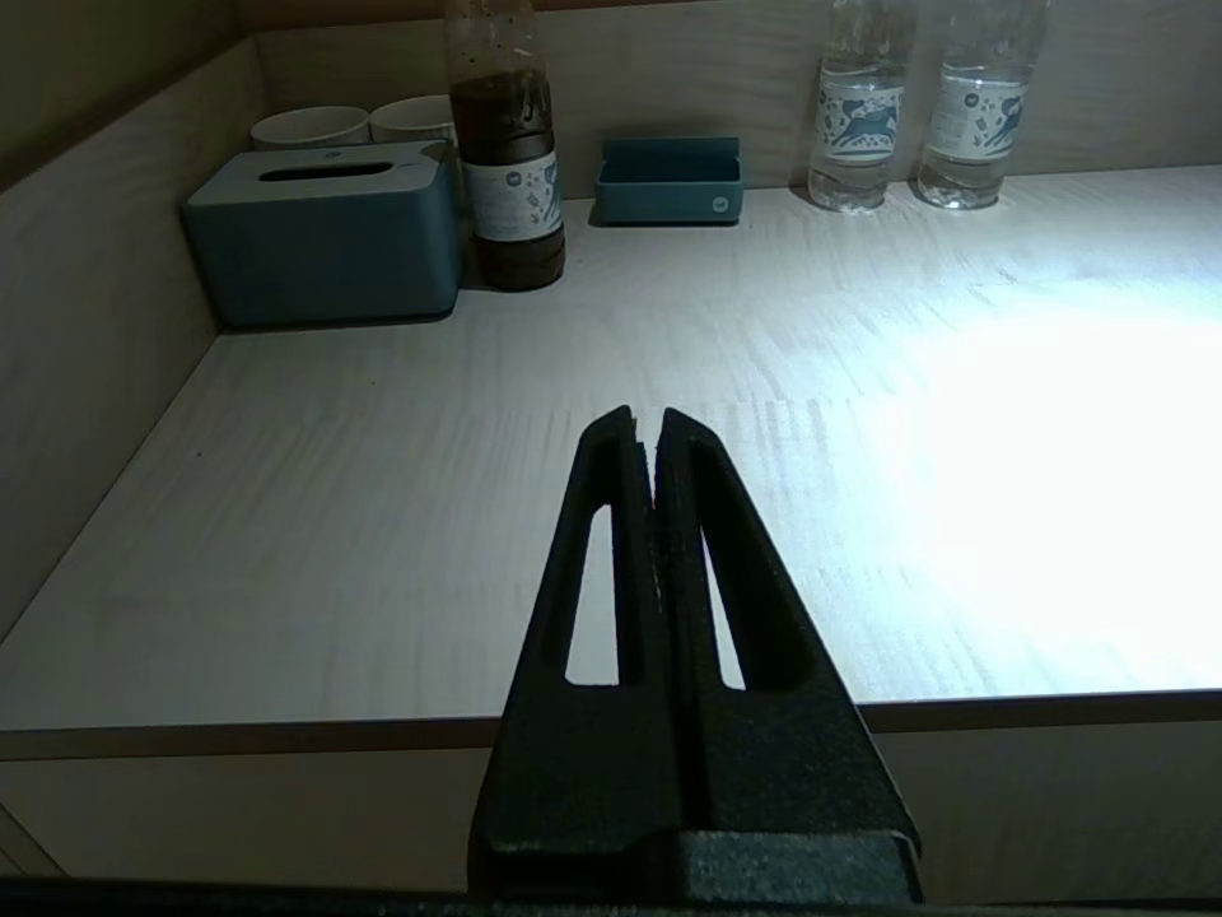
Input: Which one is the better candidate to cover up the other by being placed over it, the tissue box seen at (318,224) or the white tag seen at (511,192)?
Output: The tissue box.
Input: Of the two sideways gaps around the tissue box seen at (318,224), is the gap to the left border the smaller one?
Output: Yes.
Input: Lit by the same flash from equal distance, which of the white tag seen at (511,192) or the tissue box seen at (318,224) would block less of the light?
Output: The white tag.
